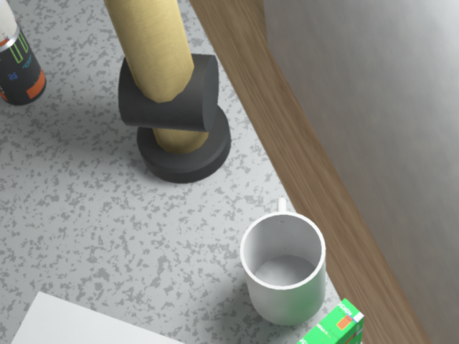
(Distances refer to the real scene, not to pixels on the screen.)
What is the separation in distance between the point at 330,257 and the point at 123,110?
3.180ft

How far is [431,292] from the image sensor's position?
60.46 inches

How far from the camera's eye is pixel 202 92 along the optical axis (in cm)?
89.7

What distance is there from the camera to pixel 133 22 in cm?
78.3

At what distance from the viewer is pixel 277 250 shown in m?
0.944

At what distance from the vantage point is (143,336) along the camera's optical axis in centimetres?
93.1

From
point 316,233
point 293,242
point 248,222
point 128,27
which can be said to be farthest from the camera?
point 248,222

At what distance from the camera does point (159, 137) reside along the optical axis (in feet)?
3.244

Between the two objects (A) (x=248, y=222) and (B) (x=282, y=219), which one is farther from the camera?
(A) (x=248, y=222)

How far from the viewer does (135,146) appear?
3.482 ft

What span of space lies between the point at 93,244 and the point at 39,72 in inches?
10.15

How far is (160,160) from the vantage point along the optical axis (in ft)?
3.297

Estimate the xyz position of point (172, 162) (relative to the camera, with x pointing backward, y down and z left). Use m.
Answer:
(-1.002, -0.012, 0.070)

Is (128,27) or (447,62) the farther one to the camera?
(447,62)

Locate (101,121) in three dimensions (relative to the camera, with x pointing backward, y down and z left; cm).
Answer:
(-108.7, -6.7, 17.1)

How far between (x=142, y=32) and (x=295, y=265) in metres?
0.331

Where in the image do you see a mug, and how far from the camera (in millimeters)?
[285, 263], 952 millimeters

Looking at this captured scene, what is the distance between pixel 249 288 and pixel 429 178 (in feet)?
1.700
